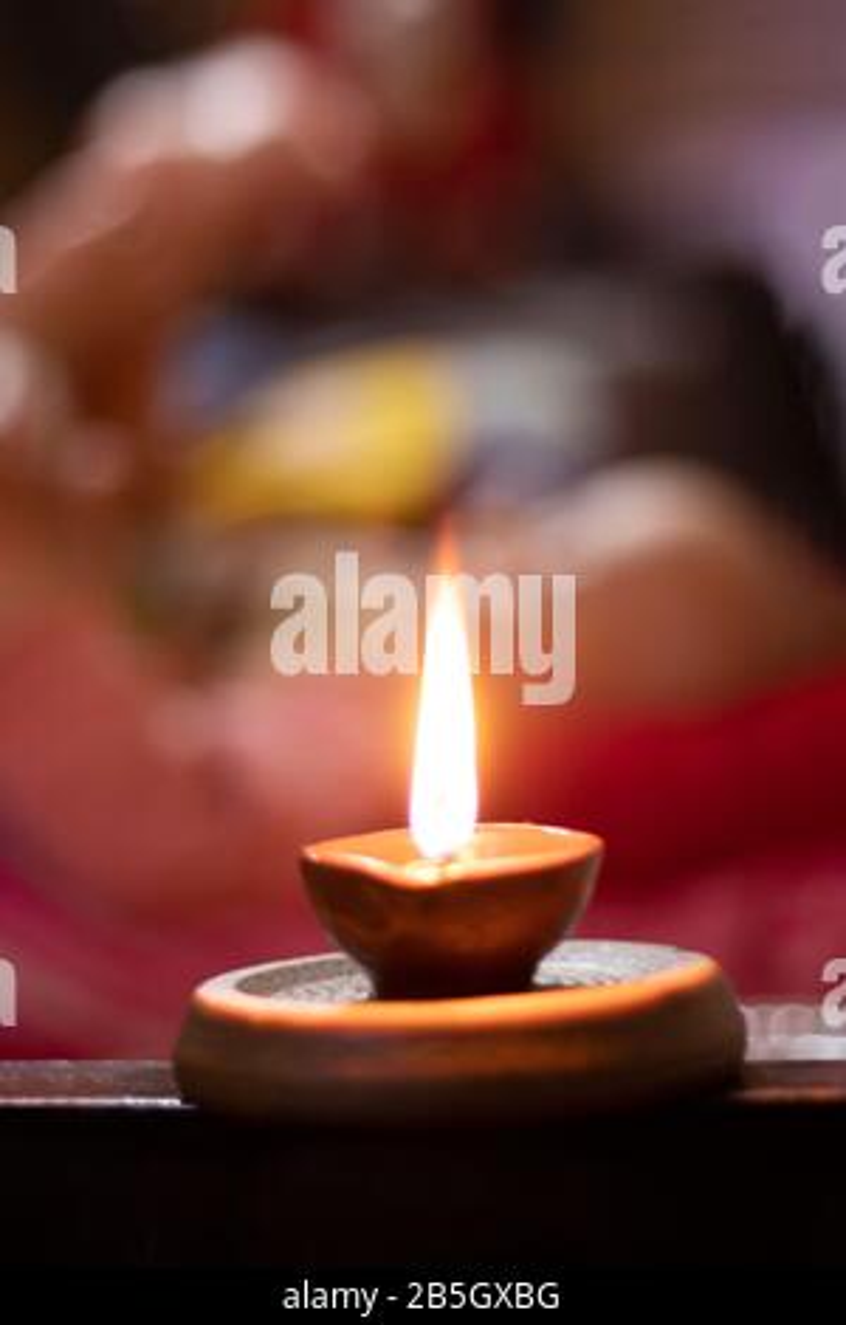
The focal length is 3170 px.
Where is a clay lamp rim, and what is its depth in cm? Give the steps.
Location: (463, 864)
Edge pixels: (303, 858), (602, 847)
Size in pixels = √((602 − 303)² + (858 − 847)²) = 299 px
Physical size ≈ 6.1 cm
Distance from the camera = focal length × physical size / size in pixels = 3170 × 6.1 / 299 = 64.7 cm
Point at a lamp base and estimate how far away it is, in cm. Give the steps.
Location: (463, 1038)
Edge pixels: (176, 1055), (740, 1027)
Size in pixels = √((740 − 176)² + (1055 − 1027)²) = 565 px
Physical size ≈ 11.3 cm
Distance from the camera = focal length × physical size / size in pixels = 3170 × 11.3 / 565 = 63.4 cm
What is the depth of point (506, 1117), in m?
0.623
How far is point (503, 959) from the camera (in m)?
0.650
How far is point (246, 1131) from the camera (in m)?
0.641
